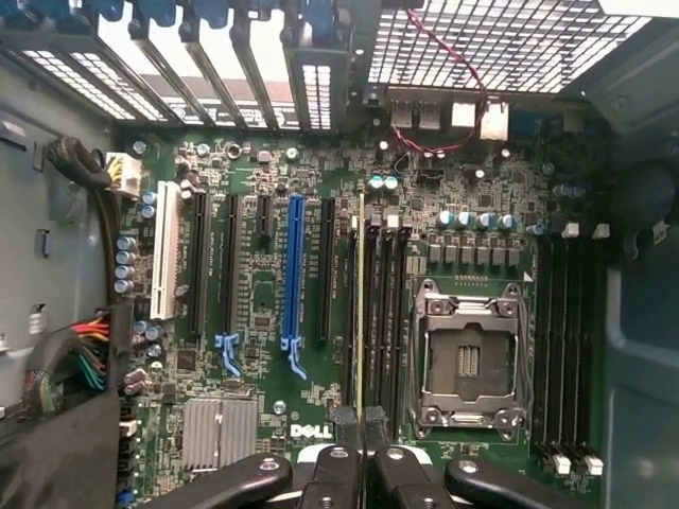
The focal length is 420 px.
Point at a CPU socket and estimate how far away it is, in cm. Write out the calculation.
Position in the image: (468, 352)
Opposite edges: (465, 426), (472, 297)
Apparent size = √((472 − 465)² + (426 − 297)²) = 129 px
Physical size ≈ 8.3 cm
Distance = focal length × physical size ÷ apparent size = 420 × 8.3 ÷ 129 = 27.0 cm
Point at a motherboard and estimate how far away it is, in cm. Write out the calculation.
Position in the image: (312, 276)
Opposite edges: (134, 316), (578, 319)
Apparent size = √((578 − 134)² + (319 − 316)²) = 444 px
Physical size ≈ 29.0 cm
Distance = focal length × physical size ÷ apparent size = 420 × 29.0 ÷ 444 = 27.4 cm
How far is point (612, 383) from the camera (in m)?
0.268
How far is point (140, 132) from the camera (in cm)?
27.5
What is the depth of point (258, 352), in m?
0.271
